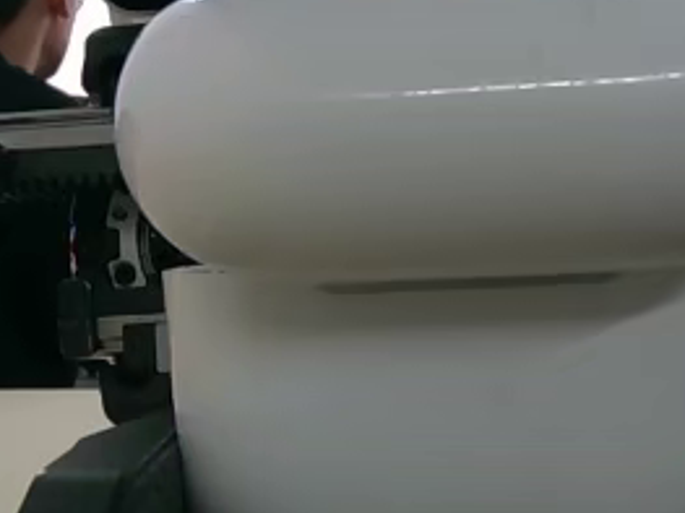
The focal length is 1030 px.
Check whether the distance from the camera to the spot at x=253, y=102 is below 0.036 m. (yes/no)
no
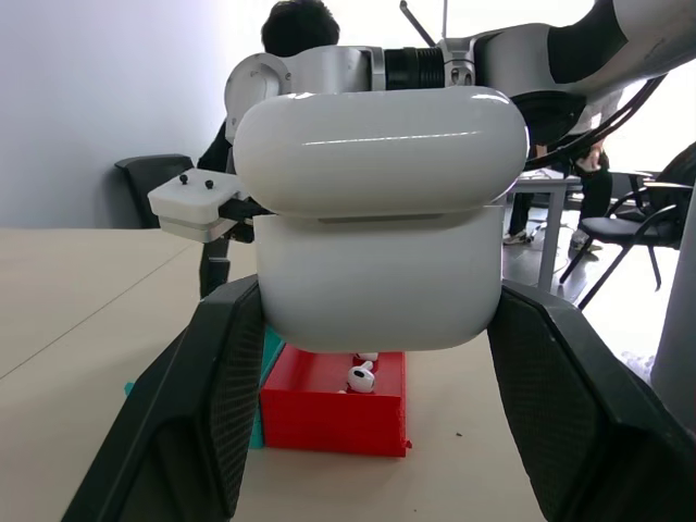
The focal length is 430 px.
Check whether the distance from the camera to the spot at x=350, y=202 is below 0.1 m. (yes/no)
yes
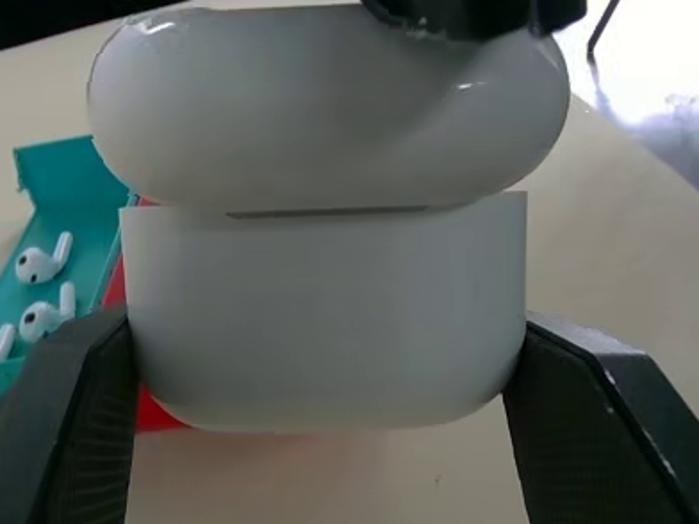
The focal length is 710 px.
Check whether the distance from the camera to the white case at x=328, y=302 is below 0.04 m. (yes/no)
no
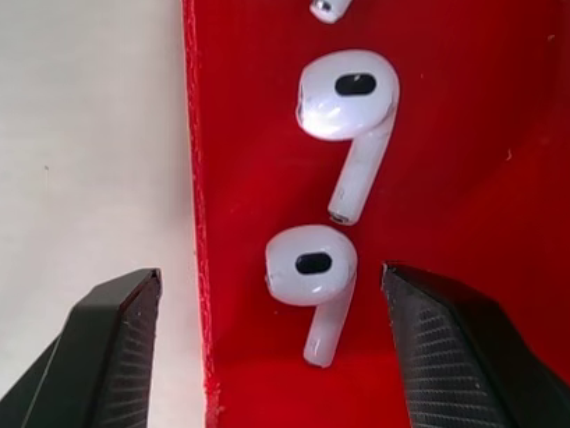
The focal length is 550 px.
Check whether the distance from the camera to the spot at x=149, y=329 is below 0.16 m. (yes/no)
yes
